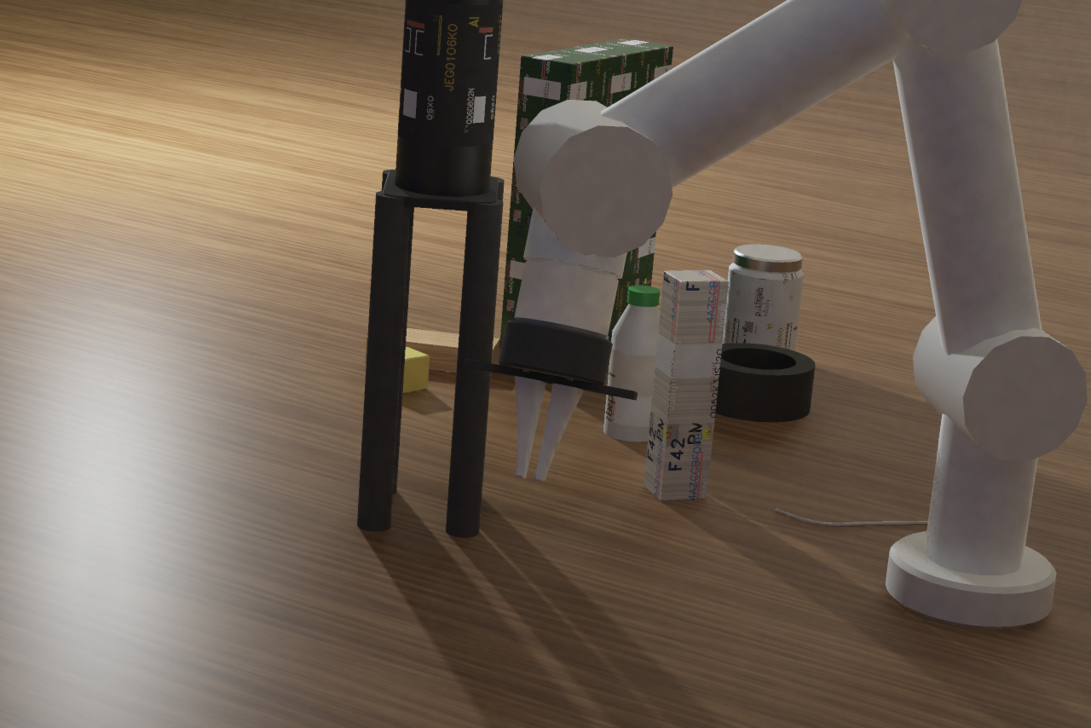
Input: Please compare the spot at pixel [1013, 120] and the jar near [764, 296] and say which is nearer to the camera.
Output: the jar near [764, 296]
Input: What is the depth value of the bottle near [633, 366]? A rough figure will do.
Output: 2.1 meters
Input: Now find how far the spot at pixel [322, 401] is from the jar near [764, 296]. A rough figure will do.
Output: 0.5 meters
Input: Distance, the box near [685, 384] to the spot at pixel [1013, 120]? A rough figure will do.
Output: 2.4 meters
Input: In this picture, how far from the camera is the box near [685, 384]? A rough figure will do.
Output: 1.9 meters
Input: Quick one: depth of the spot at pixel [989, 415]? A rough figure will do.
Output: 1.7 meters
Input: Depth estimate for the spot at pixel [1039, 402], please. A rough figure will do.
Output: 1.7 meters
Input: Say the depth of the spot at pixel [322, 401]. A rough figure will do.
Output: 2.1 meters
